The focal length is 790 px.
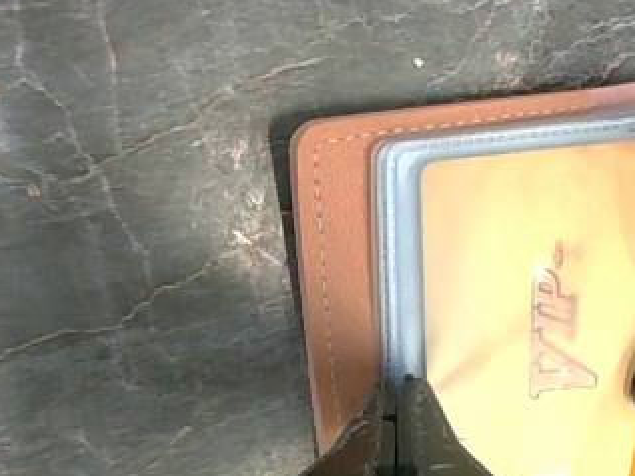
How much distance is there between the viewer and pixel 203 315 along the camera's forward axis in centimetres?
13.7

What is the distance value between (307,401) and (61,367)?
0.144ft

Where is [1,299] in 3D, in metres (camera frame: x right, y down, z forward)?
(-0.048, 0.010, 0.125)

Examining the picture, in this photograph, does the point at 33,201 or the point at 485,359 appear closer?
the point at 33,201

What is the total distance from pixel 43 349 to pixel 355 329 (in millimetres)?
52

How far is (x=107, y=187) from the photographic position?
127 mm

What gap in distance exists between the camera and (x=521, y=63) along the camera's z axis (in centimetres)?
14.9

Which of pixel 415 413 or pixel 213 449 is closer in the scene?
pixel 415 413

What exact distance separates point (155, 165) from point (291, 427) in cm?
5.4

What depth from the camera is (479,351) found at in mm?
148

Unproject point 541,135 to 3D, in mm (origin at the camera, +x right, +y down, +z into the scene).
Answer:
(41, -19, 142)

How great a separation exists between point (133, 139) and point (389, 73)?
0.04 metres

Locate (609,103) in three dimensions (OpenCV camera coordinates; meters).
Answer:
(0.058, -0.027, 0.152)

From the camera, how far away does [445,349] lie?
146mm

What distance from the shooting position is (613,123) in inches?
5.74

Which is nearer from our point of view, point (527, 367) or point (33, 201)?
point (33, 201)

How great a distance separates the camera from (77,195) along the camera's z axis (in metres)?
0.13

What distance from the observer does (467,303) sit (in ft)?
0.47

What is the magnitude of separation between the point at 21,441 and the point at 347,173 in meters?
0.07

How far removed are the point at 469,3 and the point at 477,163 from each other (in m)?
0.03

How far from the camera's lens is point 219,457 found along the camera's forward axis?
0.14m
